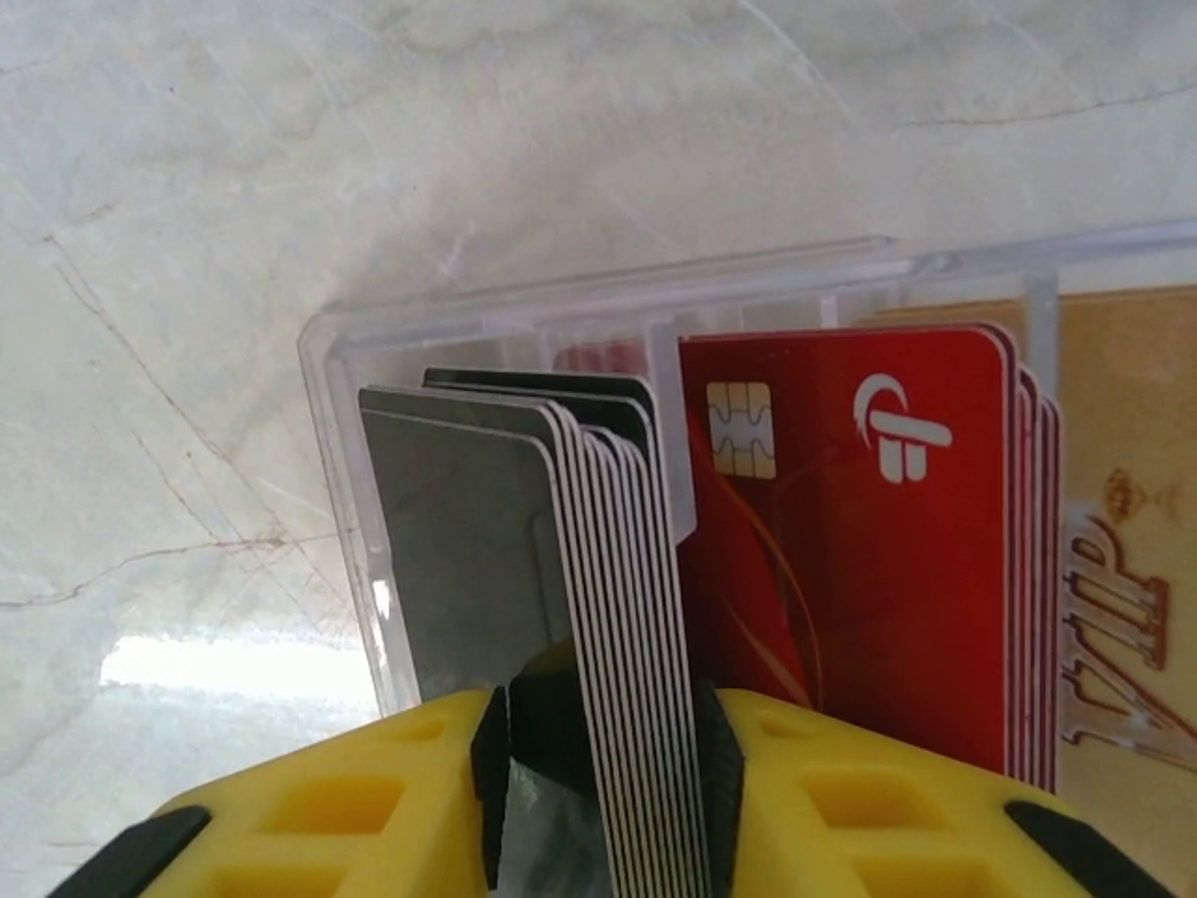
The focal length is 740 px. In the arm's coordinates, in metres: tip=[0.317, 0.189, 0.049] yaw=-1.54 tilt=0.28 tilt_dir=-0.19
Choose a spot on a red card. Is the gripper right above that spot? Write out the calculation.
Red card: at (891, 584)
Where the gripper would land: (601, 728)
Error right in the picture ~ 0.032 m
Error up in the picture ~ 0.021 m
Picture right, in the arm's axes = (cos(yaw), sin(yaw)) = (cos(-1.54), sin(-1.54)) = (0.031, -1.000)
Picture up, in the arm's axes = (-sin(yaw), cos(yaw)) = (1.000, 0.031)
Move = error right * picture right + error up * picture up = 0.032 * (0.031, -1.000) + 0.021 * (1.000, 0.031) = (0.022, -0.031) m
New position = tip + move = (0.317, 0.189) + (0.022, -0.031) = (0.339, 0.158) m
Length of the move = sqrt(0.022**2 + (-0.031)**2) = 0.038 m
Lined up (within 0.02 m)? 0.038 >= 0.02, so no
